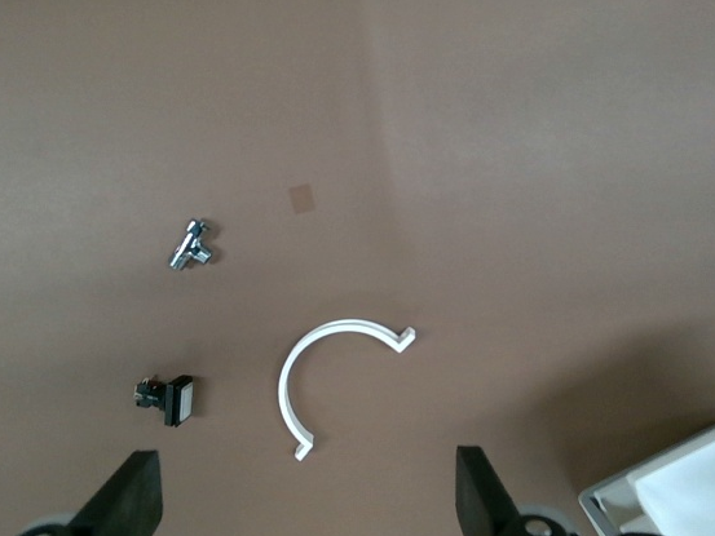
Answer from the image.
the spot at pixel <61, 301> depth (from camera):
567 mm
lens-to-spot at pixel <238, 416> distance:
587 mm
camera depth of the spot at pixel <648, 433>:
596 mm
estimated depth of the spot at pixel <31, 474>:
593 mm
